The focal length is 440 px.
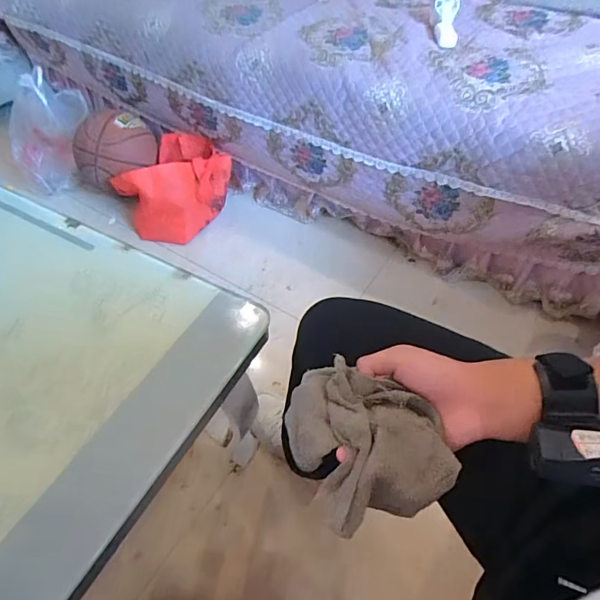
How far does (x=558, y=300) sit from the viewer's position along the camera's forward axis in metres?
1.010

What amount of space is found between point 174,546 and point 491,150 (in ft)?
2.985

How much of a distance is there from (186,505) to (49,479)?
1.432ft

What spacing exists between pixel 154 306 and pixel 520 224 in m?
0.735

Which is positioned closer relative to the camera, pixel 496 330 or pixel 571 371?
pixel 571 371

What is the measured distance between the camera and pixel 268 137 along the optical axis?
1.072 meters

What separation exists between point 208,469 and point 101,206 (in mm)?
856

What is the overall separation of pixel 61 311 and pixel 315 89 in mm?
686

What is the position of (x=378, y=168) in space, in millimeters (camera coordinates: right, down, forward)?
(173, -290, 971)

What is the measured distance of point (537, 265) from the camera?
3.189 feet

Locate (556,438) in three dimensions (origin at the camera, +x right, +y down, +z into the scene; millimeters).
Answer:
(169, 92, 291)

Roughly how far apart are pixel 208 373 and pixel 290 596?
1.512ft

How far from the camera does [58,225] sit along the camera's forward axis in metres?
0.622

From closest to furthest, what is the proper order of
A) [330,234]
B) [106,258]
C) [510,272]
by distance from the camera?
[106,258] < [510,272] < [330,234]

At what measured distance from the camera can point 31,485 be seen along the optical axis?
412mm

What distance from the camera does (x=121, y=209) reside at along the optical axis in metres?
1.283

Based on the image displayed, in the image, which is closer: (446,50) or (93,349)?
(93,349)

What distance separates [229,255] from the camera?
1164mm

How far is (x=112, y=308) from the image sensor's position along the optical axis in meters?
0.531

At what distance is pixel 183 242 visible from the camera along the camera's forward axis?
3.954ft

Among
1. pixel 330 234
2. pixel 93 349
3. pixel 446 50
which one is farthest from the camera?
pixel 330 234

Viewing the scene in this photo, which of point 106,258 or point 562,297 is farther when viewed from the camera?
point 562,297

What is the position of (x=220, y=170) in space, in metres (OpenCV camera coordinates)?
(-0.220, -0.358, 1.215)
